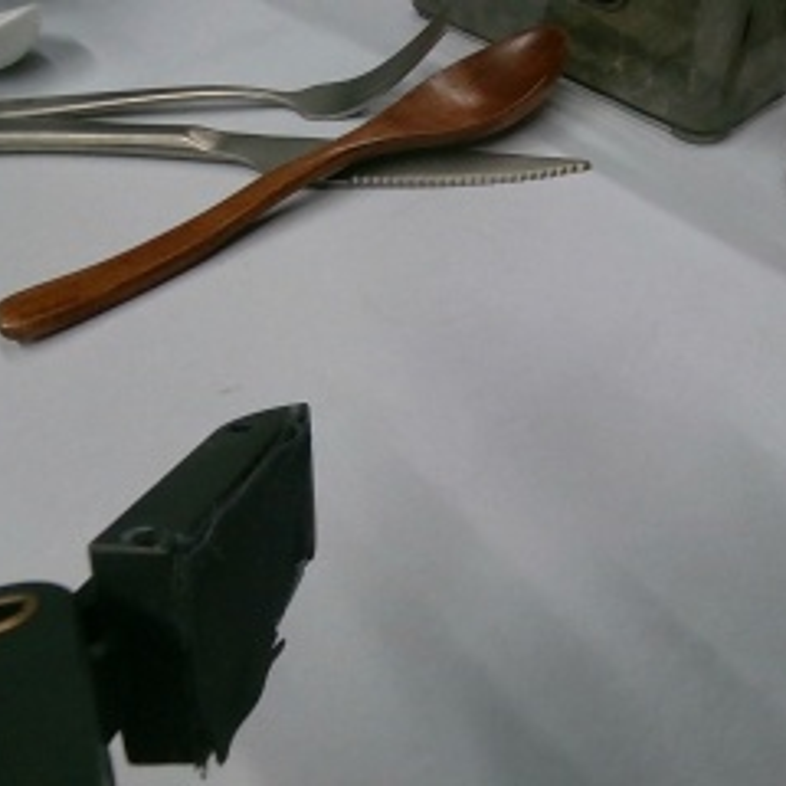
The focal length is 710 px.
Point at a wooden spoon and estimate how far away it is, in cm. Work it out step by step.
Position in the image: (479, 96)
Endpoints: (15, 339), (566, 51)
Apparent size = sqrt((566 - 15)^2 + (339 - 51)^2) = 622 px
Real size: about 17.7 cm
Depth = focal length * real size / apparent size = 710 * 17.7 / 622 = 20.2 cm
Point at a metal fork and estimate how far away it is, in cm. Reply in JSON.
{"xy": [335, 99], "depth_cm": 24.2}
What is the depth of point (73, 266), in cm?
20.0
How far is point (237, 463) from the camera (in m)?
0.076
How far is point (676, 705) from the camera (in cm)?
11.7
